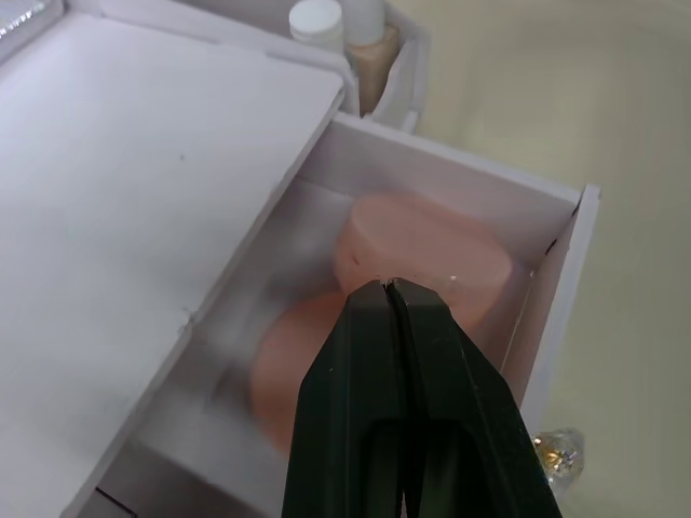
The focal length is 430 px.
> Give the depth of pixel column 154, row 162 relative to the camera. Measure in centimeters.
It's roughly 13.8 centimeters from the lens.
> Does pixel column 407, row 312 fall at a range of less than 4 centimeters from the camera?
no
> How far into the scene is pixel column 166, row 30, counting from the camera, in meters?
That's 0.170 meters.
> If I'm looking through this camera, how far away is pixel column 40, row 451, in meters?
0.091 meters.
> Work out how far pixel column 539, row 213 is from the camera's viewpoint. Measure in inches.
5.5 inches from the camera.
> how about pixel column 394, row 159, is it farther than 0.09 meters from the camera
yes
